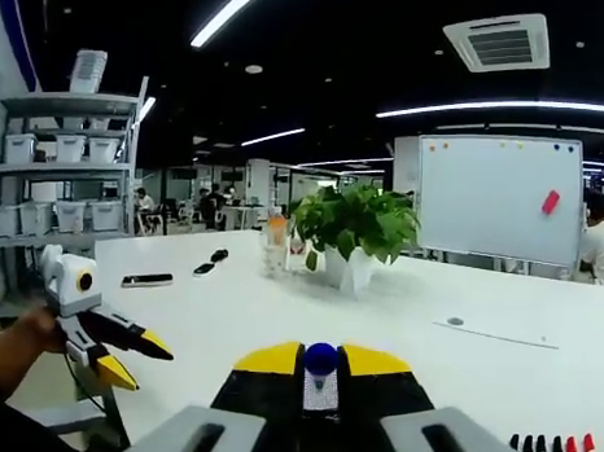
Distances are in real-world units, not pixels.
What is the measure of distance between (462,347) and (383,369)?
0.449m

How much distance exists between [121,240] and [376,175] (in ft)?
14.566

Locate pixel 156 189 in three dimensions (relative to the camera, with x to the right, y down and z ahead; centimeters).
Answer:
(-275.7, -67.5, 461.6)

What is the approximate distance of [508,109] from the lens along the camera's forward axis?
118.54 inches

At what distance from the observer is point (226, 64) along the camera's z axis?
9.665 feet

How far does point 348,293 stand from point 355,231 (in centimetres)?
18.6

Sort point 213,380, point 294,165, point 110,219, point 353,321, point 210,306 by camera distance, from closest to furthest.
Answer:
point 213,380, point 353,321, point 210,306, point 110,219, point 294,165

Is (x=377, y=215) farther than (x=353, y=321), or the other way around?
(x=377, y=215)

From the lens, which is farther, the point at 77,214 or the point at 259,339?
the point at 77,214

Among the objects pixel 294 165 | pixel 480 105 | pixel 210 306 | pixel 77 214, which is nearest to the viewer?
pixel 210 306

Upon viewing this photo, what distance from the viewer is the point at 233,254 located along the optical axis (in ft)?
3.957

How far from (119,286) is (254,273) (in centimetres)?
44.8

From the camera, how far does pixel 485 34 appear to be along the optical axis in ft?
4.767

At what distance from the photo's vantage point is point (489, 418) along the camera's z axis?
8.35 inches

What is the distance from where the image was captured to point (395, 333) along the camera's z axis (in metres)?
0.487

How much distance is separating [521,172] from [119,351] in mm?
1533

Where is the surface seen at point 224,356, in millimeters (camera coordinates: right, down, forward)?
(-126, 213, 396)

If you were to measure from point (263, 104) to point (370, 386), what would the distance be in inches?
188.30

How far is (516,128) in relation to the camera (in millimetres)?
3309

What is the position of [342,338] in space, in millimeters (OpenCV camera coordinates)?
(75, 210, 475)

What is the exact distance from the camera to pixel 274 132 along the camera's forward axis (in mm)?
5126

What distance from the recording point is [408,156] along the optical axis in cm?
467.3

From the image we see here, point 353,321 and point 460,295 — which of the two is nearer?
point 353,321
